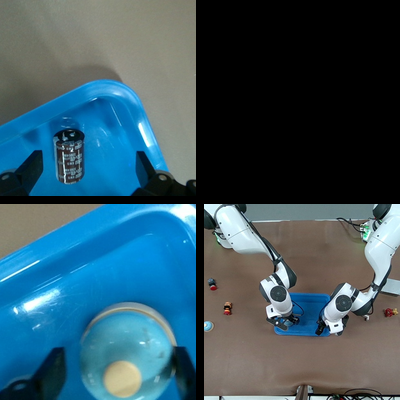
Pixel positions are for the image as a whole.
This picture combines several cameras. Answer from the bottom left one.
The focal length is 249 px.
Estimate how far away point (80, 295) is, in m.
0.174
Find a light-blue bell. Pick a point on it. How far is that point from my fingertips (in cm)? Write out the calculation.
Where the fingertips would meet: at (119, 356), depth ≈ 16.4 cm
Light-blue bell: at (128, 364), depth ≈ 13.6 cm
Forward = object depth - fingertip depth = 13.6 - 16.4 = -2.8 cm
Right of the fingertips ≈ 0.7 cm
Down from the fingertips ≈ -0.5 cm
Distance = sqrt(forward^2 + right^2 + down^2) = sqrt((-2.8)^2 + 0.7^2 + (-0.5)^2) = 2.9 cm
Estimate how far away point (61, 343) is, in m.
0.178
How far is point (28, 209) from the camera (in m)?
0.174
